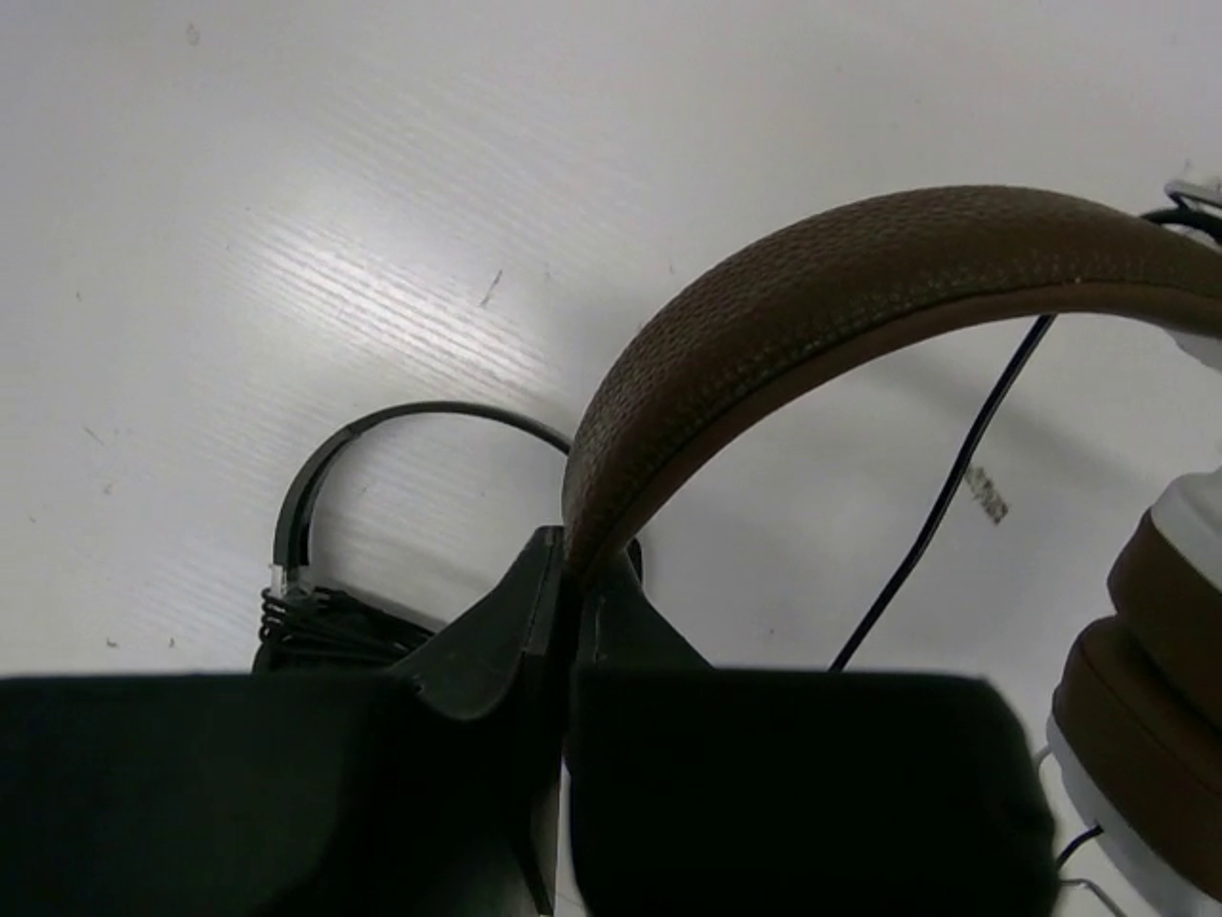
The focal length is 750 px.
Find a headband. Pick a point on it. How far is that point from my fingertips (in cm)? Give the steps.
Where the fingertips would meet: pixel (580, 549), depth ≈ 14.9 cm
Headband: pixel (860, 266), depth ≈ 9.2 cm
Ahead = object depth − fingertip depth = 9.2 − 14.9 = -5.7 cm
Right of the fingertips ≈ 3.7 cm
Down from the fingertips ≈ -4.1 cm
Straight-line distance = √(ahead² + right² + down²) = √((-5.7)² + 3.7² + (-4.1)²) = 7.9 cm
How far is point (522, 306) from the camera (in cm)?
31.8
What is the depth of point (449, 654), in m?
0.086
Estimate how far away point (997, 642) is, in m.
0.348
